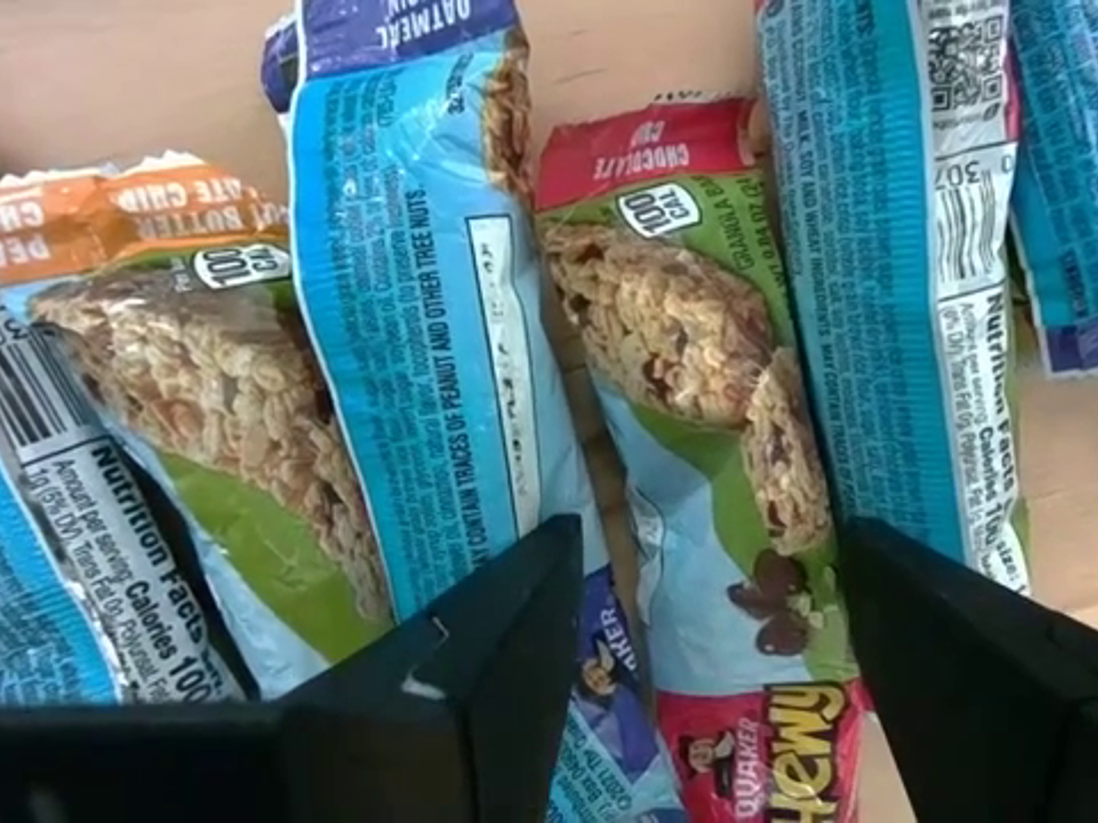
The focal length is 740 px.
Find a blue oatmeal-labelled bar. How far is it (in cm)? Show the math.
Position in the image: (424, 298)
Endpoints: (348, 438), (563, 394)
Apparent size = √((563 − 348)² + (438 − 394)²) = 219 px
Actual size ≈ 2.7 cm
Distance from the camera = focal length × actual size / apparent size = 740 × 2.7 / 219 = 9.1 cm
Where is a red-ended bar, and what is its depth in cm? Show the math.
Position in the image: (696, 458)
Endpoints: (629, 486), (818, 451)
Apparent size = √((818 − 629)² + (486 − 451)²) = 192 px
Actual size ≈ 2.7 cm
Distance from the camera = focal length × actual size / apparent size = 740 × 2.7 / 192 = 10.4 cm
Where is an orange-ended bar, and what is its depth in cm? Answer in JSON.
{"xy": [181, 364], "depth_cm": 8.9}
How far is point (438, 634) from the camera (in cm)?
6.9
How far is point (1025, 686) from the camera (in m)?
0.062
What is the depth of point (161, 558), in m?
0.099
